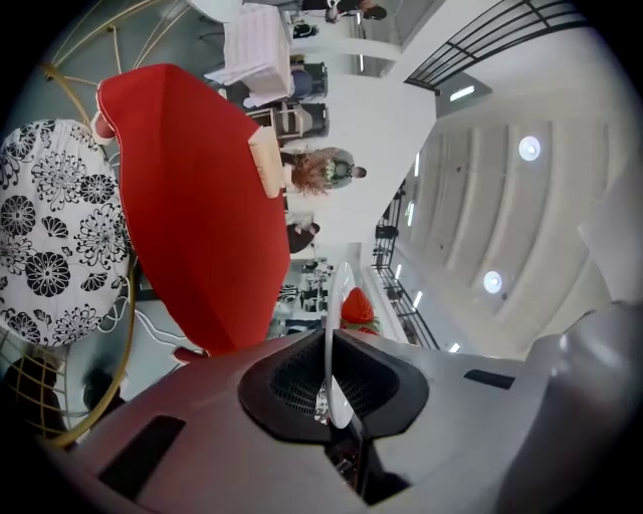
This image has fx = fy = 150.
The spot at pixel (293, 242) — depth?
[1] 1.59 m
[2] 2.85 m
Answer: [2]
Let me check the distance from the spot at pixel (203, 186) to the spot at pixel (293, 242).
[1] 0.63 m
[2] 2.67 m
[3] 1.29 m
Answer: [2]
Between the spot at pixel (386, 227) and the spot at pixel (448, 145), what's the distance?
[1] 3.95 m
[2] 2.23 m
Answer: [1]
